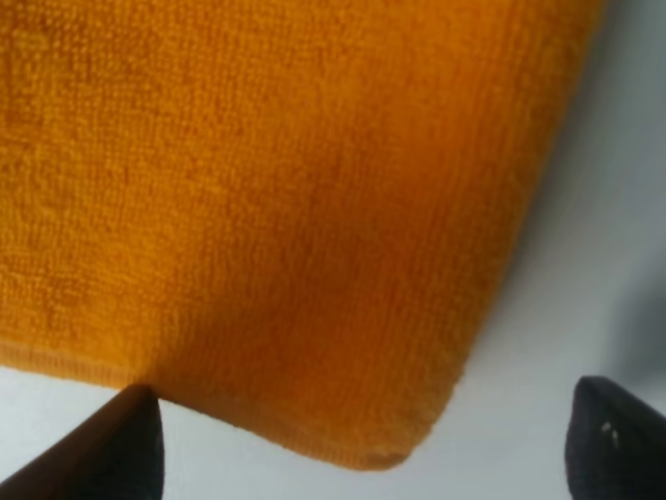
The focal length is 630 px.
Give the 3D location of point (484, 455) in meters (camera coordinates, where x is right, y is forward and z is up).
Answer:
(0.033, 0.137, -0.045)

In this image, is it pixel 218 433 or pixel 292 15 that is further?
pixel 218 433

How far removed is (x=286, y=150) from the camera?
0.105 m

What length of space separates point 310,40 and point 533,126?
38 mm

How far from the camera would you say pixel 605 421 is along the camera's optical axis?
3.75 inches

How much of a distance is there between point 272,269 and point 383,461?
4.3cm

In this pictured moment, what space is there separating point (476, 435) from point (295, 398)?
0.141 feet

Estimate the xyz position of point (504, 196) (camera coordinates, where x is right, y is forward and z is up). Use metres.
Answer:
(0.028, 0.104, 0.008)

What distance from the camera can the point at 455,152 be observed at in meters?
0.101

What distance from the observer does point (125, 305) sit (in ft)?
0.377

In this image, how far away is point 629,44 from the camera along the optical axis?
0.343 ft

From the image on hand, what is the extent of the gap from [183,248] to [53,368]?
3.7 centimetres

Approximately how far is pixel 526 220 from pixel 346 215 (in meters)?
0.035

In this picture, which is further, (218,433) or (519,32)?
(218,433)

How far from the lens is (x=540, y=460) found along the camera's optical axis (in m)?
0.137

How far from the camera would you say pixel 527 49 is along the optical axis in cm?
9.5

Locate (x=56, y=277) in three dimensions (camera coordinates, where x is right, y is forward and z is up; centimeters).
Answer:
(-5.0, 11.5, -0.6)

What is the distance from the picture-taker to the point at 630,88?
0.107m

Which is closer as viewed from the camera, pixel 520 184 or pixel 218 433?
pixel 520 184

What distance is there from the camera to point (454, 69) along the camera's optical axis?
9.7 cm
